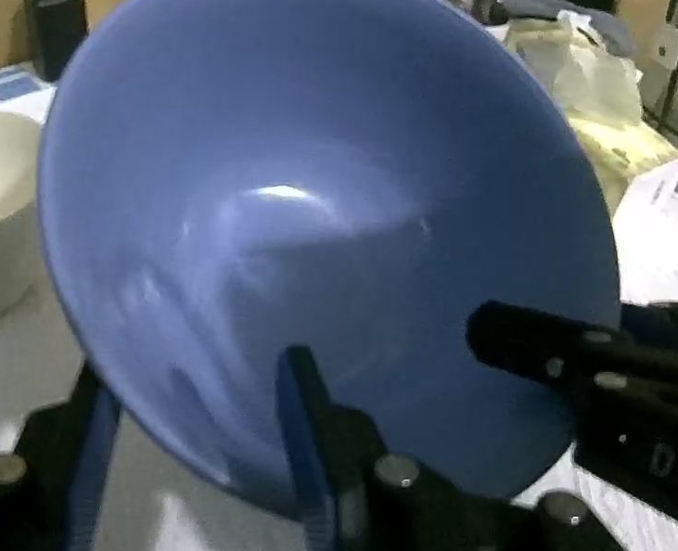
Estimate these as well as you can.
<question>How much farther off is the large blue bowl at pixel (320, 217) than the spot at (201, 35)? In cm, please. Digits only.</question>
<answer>5.3</answer>
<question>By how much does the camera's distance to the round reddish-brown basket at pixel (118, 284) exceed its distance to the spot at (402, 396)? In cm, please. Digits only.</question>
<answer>not in frame</answer>
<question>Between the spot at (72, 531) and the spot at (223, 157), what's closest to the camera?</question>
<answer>spot at (72, 531)</answer>
